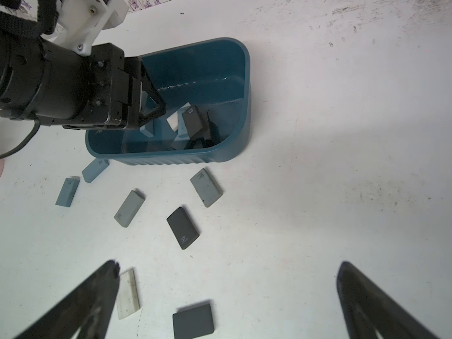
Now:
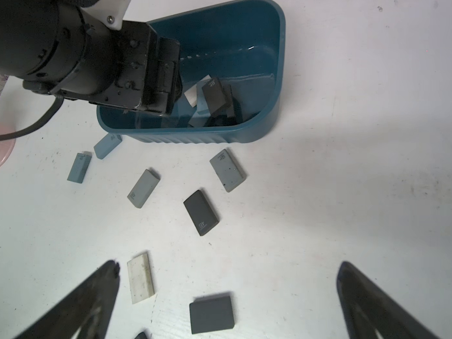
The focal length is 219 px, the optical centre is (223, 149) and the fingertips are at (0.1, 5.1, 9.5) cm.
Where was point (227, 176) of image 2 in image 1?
[205, 192]
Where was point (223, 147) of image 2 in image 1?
[201, 167]
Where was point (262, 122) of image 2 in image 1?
[234, 142]
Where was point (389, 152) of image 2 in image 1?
[341, 165]
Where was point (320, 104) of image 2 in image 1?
[284, 126]
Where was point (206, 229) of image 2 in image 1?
[188, 243]
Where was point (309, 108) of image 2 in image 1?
[275, 129]
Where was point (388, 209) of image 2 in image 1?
[342, 214]
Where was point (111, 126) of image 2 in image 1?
[99, 152]
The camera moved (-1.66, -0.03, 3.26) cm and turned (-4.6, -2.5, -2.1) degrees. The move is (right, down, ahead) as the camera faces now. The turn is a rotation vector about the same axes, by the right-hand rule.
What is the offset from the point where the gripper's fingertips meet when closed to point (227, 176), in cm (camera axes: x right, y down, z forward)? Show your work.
In image 1: (205, 192)
Lens distortion: small
Corrected for the turn = (205, 192) rotated by (4.6, 2.5, 2.1) degrees = (214, 173)
Parallax in x = 214 - 227 = -13 px
Pixels from centre = 214 - 223 = -9 px
Depth = (focal length * move right - pixels from centre * move ahead) / parallax = (219 * (-1.66) - (-9) * 3.26) / (-13) = (-363.54 - (-29.34)) / (-13) = -334.2 / (-13) = 25.7 cm
Right of the camera ~ 0.4 cm
Down from the camera ~ 3.0 cm
From the fingertips = (right, down, depth) - fingertips = (0.4, 3.0, 25.7) - (0.1, 5.1, 9.5) = (0.3, -2.1, 16.2) cm
Would the fingertips close on that exact spot? no
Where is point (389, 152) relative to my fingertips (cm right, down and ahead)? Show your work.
In image 1: (341, 165)
Lens distortion: small
Corrected for the turn = (341, 165) rotated by (4.6, 2.5, 2.1) degrees = (353, 152)
Parallax in x = 353 - 389 = -36 px
Pixels from centre = 353 - 223 = 130 px
Depth = (focal length * move right - pixels from centre * move ahead) / parallax = (219 * (-1.66) - 130 * 3.26) / (-36) = (-363.54 - 423.8) / (-36) = -787.34 / (-36) = 21.9 cm
Right of the camera = (x - centre x) * depth / focal length = (389 - 223) * 21.9 / 219 = 16.6 cm
Down from the camera = (y - centre y) * depth / focal length = (152 - 149) * 21.9 / 219 = 0.3 cm
From the fingertips = (right, down, depth) - fingertips = (16.6, 0.3, 21.9) - (0.1, 5.1, 9.5) = (16.5, -4.8, 12.4) cm
Would the fingertips close on that exact spot? no
